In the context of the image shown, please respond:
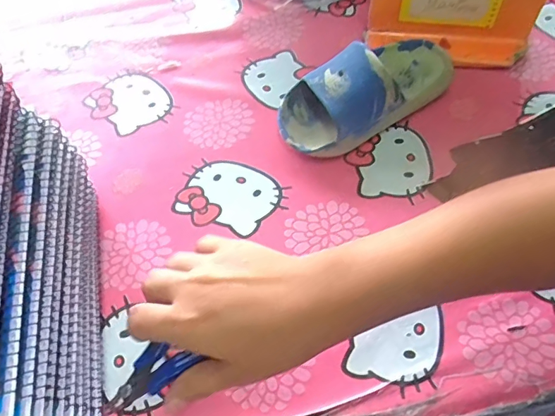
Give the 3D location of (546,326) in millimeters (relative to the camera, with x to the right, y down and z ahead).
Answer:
(193, 85, 326)

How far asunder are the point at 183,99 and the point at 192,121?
0.032 m

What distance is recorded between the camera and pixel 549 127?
1.372 ft

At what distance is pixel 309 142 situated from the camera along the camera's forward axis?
0.422m

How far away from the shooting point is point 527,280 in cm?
26.7

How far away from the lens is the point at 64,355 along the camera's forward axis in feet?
0.894

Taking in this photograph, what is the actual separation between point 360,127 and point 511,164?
139mm

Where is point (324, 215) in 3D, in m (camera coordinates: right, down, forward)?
(0.040, 0.006, 0.387)

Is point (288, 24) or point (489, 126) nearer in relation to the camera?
point (489, 126)

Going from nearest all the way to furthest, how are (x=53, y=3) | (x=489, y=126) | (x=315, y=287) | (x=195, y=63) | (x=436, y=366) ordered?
(x=315, y=287) → (x=436, y=366) → (x=489, y=126) → (x=195, y=63) → (x=53, y=3)

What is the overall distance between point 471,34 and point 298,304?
1.172ft

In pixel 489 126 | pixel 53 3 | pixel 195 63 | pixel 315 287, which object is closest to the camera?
pixel 315 287

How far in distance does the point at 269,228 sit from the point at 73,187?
15.1cm

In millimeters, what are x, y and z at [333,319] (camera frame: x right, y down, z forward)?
(31, 60, 248)

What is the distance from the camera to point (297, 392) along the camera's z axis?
1.038 ft

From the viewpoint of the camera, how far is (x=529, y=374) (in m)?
0.310

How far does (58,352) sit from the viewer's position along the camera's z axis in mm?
265

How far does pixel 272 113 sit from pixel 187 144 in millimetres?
86

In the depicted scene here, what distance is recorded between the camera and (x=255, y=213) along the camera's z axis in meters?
0.395

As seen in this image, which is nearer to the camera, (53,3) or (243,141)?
(243,141)

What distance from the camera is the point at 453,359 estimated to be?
0.318 m

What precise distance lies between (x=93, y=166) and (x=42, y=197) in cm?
14.7
